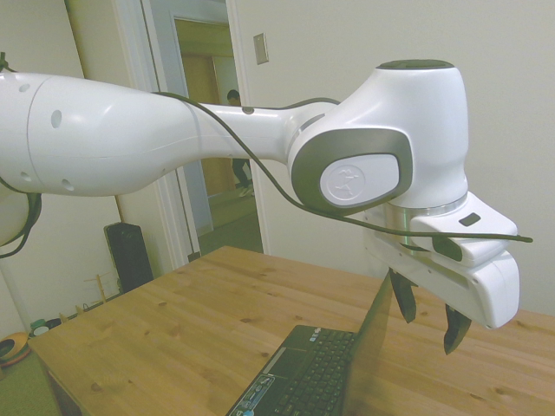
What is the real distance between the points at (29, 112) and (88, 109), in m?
0.042
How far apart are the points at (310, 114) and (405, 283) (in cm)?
26.1
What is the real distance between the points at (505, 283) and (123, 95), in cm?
37.4
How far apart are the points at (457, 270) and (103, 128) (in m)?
0.349
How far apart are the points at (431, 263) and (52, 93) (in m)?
0.389
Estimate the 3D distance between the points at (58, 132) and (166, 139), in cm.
9.2
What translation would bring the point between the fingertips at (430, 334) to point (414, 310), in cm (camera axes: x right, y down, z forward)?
-1.1, -2.3, 2.6
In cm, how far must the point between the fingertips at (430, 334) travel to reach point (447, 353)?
3.8
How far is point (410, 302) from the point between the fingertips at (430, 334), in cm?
4.6
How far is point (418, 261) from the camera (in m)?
0.382
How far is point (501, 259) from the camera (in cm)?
30.6
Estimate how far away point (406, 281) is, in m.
0.448
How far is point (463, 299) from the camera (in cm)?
34.0
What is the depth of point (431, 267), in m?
0.366
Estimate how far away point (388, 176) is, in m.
0.292
